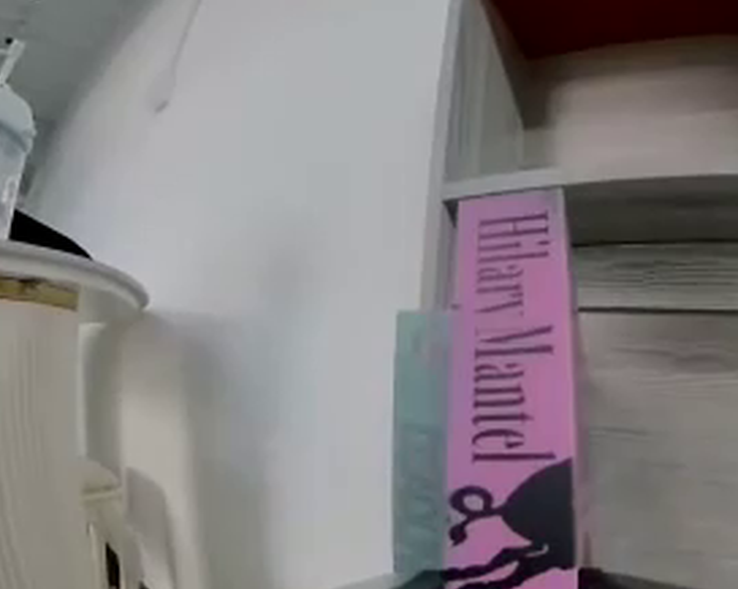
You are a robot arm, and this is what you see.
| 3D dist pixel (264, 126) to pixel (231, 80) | 240 mm |
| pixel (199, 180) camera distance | 859 mm |
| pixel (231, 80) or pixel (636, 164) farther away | pixel (231, 80) |
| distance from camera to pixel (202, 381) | 729 mm |
